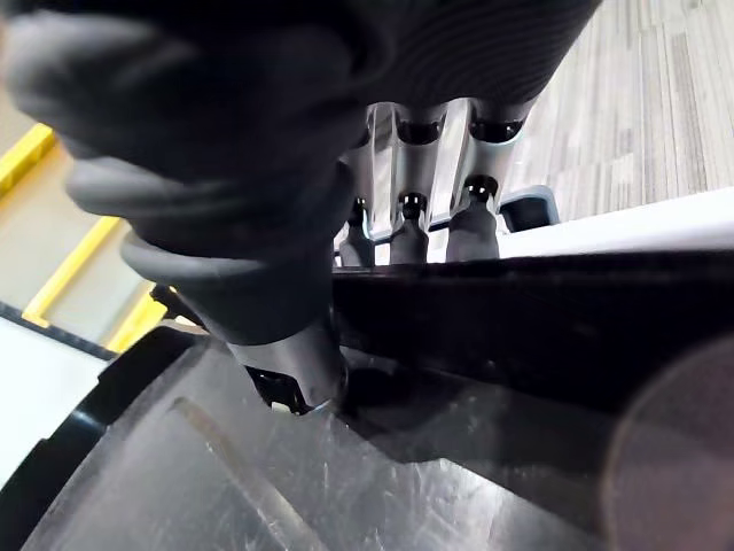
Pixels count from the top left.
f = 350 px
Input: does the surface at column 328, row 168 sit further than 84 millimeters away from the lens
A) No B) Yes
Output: A)
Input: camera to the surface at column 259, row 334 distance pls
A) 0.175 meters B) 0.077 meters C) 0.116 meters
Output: B)
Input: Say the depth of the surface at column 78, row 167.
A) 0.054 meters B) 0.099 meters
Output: A)
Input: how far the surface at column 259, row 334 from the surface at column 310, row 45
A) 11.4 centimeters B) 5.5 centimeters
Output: B)
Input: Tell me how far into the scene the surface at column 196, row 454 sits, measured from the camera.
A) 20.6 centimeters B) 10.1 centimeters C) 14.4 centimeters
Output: C)
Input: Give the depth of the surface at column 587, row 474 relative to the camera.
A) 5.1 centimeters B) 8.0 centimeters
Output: B)
